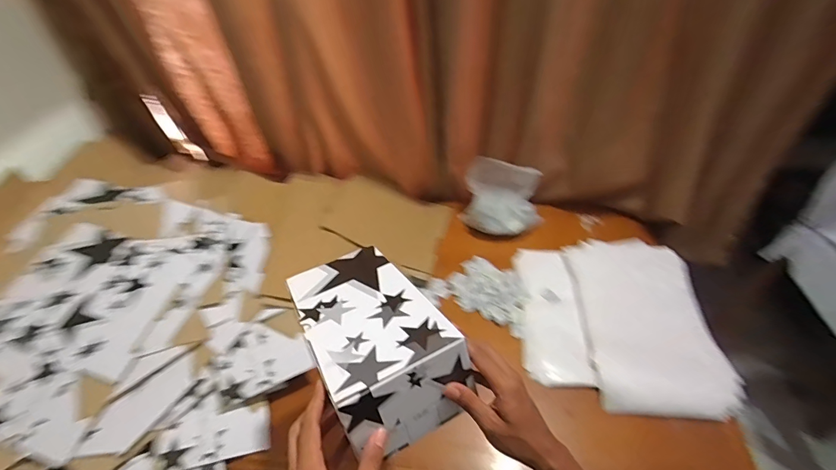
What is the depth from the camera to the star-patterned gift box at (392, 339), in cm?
52.1
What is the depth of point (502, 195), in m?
1.04
